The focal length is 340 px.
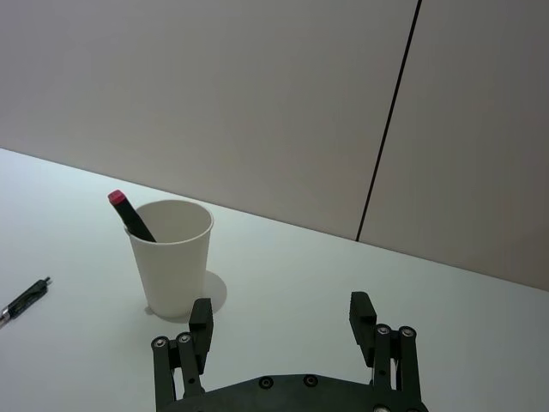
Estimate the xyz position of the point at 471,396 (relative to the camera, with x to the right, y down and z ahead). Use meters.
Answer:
(0.205, 0.195, 0.344)

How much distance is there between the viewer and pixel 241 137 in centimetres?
53.5

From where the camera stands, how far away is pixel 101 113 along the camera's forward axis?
0.590 metres

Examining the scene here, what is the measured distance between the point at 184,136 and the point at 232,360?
1.207ft

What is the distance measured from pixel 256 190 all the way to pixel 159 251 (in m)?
0.275

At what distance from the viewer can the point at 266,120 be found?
508 millimetres

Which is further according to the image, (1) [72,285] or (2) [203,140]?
(2) [203,140]

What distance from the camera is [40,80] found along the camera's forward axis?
0.587 metres

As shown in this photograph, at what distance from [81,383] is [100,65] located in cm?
46.8

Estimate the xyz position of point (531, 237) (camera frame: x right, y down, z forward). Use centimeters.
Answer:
(35.5, 4.2, 45.9)

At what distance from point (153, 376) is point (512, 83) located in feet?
1.641

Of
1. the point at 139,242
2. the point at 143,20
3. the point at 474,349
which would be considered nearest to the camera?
the point at 139,242

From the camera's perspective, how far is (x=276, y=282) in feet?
1.498

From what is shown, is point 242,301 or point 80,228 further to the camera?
point 80,228

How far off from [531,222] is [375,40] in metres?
0.319

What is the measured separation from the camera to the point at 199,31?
0.475 m

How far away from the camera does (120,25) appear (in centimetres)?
50.4

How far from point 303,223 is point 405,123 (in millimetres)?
226

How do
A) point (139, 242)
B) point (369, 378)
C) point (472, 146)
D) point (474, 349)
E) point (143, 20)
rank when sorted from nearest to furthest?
point (139, 242)
point (369, 378)
point (474, 349)
point (472, 146)
point (143, 20)

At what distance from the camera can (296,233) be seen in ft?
1.826

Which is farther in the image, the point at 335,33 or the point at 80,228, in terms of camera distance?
the point at 80,228

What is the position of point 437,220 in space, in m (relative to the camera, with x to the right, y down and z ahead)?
(0.243, 0.020, 0.494)

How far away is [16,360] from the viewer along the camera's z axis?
0.329 m
